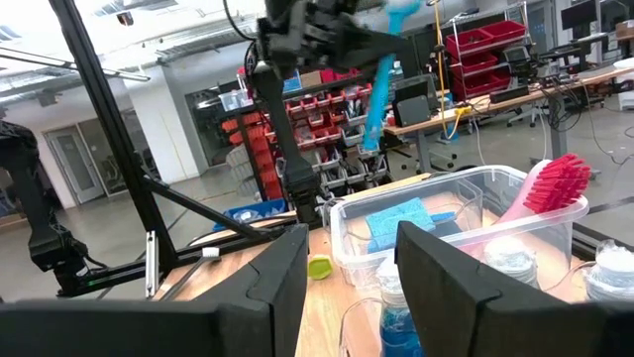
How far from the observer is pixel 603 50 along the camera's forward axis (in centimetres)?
320.3

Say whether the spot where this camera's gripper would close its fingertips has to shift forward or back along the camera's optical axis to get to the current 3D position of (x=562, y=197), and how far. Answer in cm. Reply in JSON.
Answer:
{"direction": "forward", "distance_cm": 21.0}

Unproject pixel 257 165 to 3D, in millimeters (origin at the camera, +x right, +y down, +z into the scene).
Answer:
(-539, -129, 2826)

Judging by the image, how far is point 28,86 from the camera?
463.8 cm

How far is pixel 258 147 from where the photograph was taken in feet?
9.164

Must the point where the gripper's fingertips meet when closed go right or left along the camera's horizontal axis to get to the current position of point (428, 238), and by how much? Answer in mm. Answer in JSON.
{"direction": "right", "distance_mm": 21}

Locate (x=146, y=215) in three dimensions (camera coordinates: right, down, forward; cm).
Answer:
(-40.3, 8.4, 74.5)

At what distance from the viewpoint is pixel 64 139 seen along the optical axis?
489.6 cm

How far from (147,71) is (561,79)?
537.9 cm

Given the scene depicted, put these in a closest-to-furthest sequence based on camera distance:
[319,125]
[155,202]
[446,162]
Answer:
1. [155,202]
2. [319,125]
3. [446,162]

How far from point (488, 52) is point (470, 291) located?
428.0 centimetres

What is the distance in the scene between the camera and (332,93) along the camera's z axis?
2.370 m

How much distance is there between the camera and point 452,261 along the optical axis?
0.075 m

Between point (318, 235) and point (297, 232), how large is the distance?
0.678m

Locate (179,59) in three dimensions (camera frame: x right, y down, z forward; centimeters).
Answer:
(-222.7, -194.0, 511.8)

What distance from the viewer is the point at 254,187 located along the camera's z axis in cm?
309.0

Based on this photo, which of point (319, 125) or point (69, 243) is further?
point (319, 125)

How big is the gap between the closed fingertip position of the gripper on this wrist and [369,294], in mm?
236

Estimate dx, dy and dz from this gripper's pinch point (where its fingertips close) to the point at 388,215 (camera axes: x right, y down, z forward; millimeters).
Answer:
(96, 36, 375)

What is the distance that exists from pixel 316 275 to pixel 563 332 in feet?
1.826

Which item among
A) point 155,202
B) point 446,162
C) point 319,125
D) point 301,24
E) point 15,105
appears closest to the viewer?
point 301,24

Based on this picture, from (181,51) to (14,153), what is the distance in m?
4.993

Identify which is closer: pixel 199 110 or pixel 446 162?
pixel 446 162

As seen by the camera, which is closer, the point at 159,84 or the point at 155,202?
the point at 155,202

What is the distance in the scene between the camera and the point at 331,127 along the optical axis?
2.460 m

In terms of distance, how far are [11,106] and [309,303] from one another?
625.6 cm

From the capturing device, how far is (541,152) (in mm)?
3132
